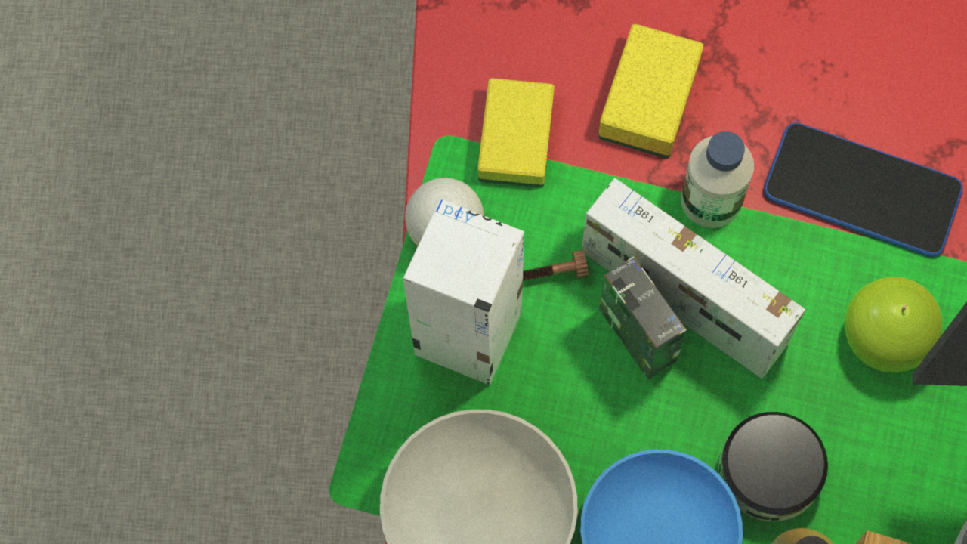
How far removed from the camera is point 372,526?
2.408 meters

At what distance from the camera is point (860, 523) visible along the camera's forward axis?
1.454m

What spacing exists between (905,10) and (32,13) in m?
1.507

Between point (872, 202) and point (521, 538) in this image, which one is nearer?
point (521, 538)

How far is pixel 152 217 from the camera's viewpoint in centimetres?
256.4

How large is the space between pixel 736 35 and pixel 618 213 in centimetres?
25.6

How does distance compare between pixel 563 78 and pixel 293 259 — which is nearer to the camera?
pixel 563 78

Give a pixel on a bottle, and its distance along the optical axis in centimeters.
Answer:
(717,180), 146.4 centimeters

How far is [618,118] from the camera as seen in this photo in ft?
5.053

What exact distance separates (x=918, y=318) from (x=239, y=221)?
132.7cm

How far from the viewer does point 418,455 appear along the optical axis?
1454mm

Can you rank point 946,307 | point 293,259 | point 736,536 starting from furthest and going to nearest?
1. point 293,259
2. point 946,307
3. point 736,536

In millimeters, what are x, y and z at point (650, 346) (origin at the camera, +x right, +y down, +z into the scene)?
(134, 59, 1427)

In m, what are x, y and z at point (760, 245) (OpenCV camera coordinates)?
(0.238, -0.022, 1.537)

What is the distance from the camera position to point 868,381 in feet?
4.904

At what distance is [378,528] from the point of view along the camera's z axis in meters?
2.407

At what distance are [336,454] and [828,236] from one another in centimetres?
106.9

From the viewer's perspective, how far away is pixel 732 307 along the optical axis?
1.422 m

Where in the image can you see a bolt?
[561,268]
